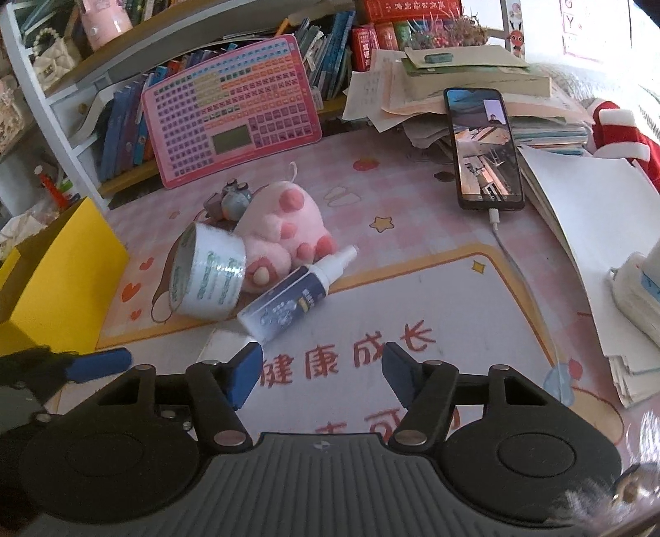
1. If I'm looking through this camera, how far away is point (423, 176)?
0.363 m
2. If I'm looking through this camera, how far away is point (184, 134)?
0.488 m
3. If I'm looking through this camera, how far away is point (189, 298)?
0.223 m
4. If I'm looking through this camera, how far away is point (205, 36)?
0.537 m
